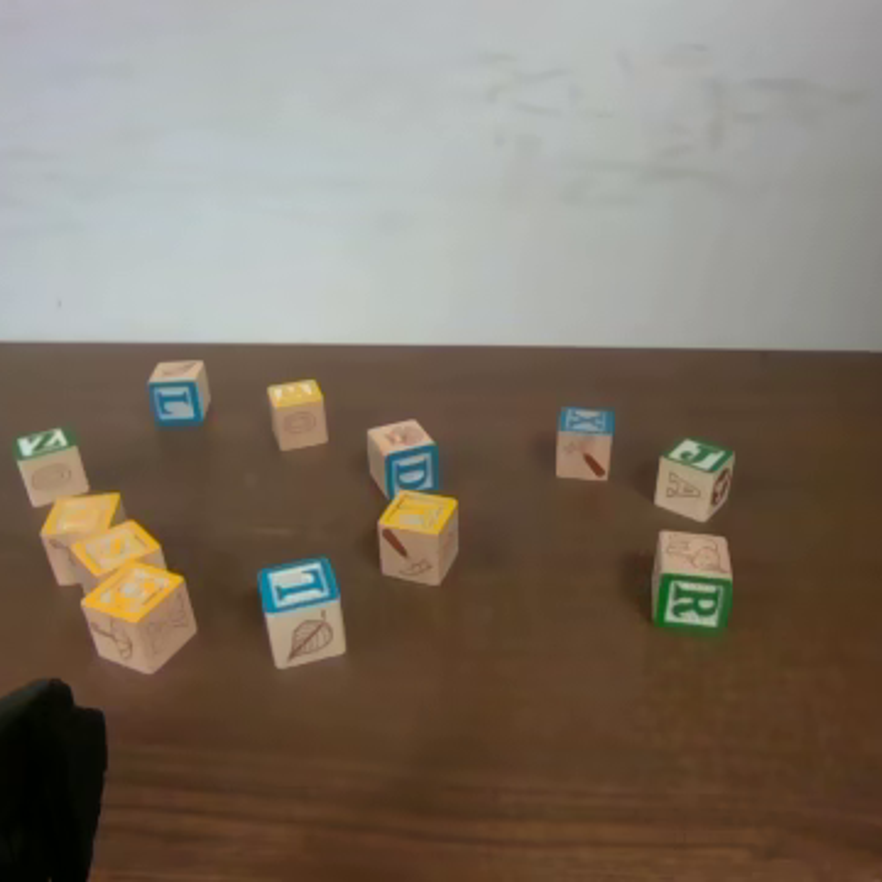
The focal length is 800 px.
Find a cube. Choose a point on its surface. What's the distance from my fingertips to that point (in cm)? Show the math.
Where the fingertips would meet: pixel (468, 730), depth ≈ 9.5 cm
Cube: pixel (138, 611), depth ≈ 32.2 cm
Ahead = object depth - fingertip depth = 32.2 - 9.5 = 22.7 cm
Right of the fingertips ≈ -13.5 cm
Down from the fingertips ≈ 3.5 cm
Distance = √(ahead² + right² + down²) = √(22.7² + (-13.5)² + 3.5²) = 26.6 cm
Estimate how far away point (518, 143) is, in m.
0.556
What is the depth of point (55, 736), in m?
0.084
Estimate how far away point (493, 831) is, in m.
0.269
